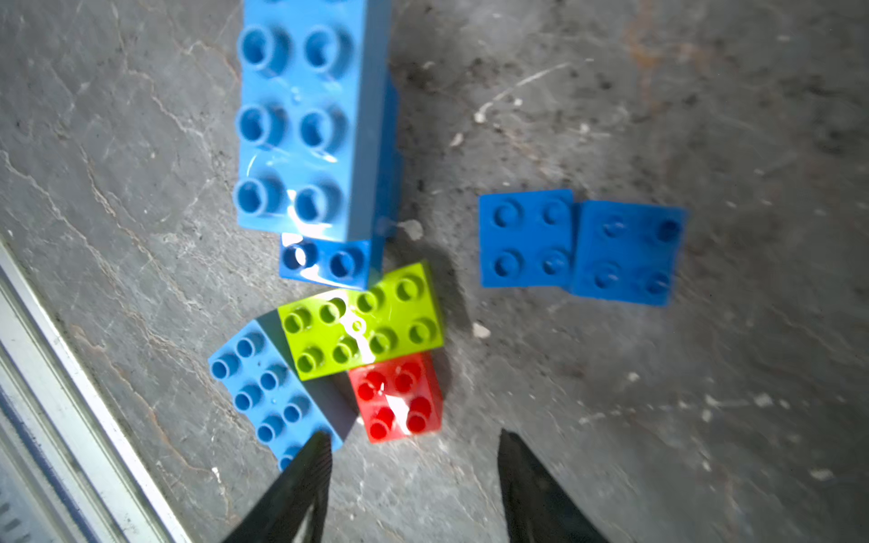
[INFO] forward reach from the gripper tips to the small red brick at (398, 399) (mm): 27
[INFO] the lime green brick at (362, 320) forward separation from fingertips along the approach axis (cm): 3.7
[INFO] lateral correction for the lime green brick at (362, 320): left
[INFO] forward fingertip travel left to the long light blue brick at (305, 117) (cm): 1.7
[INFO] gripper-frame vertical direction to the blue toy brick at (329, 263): up
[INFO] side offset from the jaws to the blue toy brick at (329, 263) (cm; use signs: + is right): -2.9
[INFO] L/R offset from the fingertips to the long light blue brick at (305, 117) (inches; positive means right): -1.1
